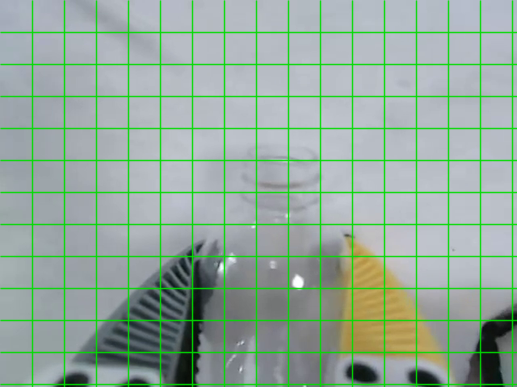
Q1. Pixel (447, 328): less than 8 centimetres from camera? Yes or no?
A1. no

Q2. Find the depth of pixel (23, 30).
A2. 11.0 centimetres

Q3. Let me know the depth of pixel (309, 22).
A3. 10.0 centimetres

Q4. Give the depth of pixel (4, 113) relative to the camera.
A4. 12.1 centimetres

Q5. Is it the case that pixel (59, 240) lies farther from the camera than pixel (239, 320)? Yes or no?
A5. yes

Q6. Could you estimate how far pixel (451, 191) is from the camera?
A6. 11.3 centimetres

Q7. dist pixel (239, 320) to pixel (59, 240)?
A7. 7.6 centimetres

